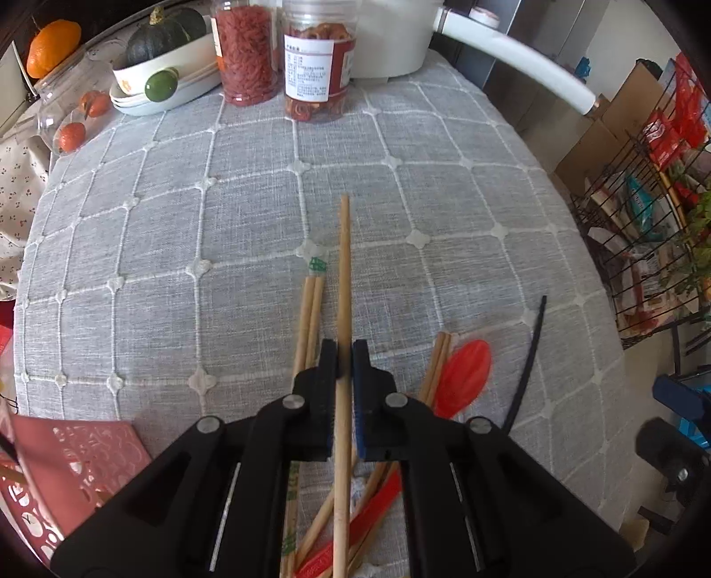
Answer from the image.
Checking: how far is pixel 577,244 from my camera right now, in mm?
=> 192 mm
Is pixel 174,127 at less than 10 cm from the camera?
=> no
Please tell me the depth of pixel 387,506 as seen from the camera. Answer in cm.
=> 11.1 cm
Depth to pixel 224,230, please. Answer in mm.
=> 167 mm
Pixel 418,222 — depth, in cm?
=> 18.2 cm
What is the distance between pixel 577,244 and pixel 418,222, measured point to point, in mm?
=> 177 mm
